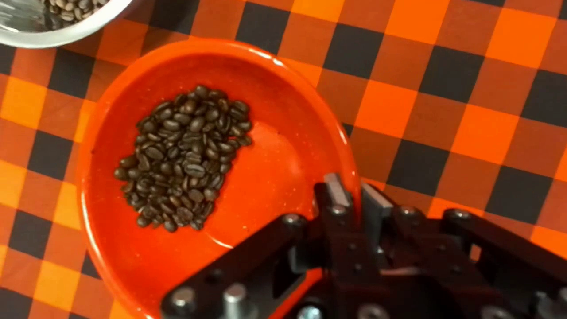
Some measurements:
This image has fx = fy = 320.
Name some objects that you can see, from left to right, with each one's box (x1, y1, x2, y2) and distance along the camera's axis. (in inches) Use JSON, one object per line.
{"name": "brown coffee bean", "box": [98, 0, 188, 107], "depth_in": 7.8}
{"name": "brown coffee bean", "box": [114, 167, 128, 180], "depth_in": 7.7}
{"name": "brown coffee bean", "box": [120, 155, 138, 169], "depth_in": 7.8}
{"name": "brown coffee bean", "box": [137, 215, 151, 228], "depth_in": 8.0}
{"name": "brown coffee bean", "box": [145, 146, 164, 160], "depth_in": 7.9}
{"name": "brown coffee bean", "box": [157, 108, 173, 122], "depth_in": 7.8}
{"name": "brown coffee bean", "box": [163, 220, 177, 233], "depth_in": 8.2}
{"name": "brown coffee bean", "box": [173, 113, 191, 125], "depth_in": 7.9}
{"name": "brown coffee bean", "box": [179, 99, 197, 114], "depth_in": 7.8}
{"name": "brown coffee bean", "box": [184, 164, 206, 178], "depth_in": 8.1}
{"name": "brown coffee bean", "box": [188, 189, 205, 203], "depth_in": 8.2}
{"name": "brown coffee bean", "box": [189, 117, 205, 132], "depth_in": 7.9}
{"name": "brown coffee bean", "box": [194, 85, 210, 99], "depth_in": 7.8}
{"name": "brown coffee bean", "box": [203, 188, 219, 202], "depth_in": 8.2}
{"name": "brown coffee bean", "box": [205, 148, 219, 160], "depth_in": 8.1}
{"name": "brown coffee bean", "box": [205, 107, 220, 121], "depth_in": 7.9}

